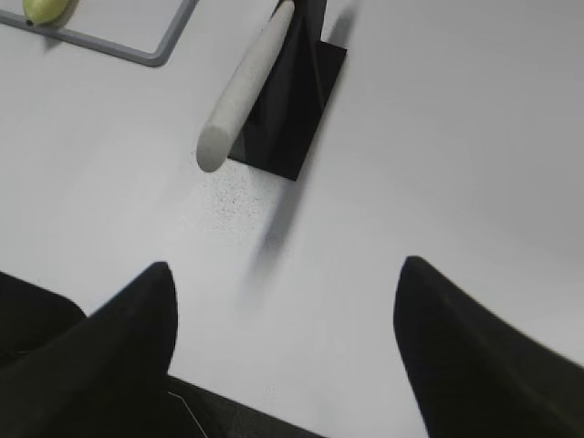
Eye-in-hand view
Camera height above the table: 0.37 meters
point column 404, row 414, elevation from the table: 0.00 meters
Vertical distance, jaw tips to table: 0.24 meters
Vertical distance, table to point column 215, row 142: 0.15 meters
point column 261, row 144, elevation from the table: 0.04 meters
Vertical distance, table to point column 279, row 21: 0.13 meters
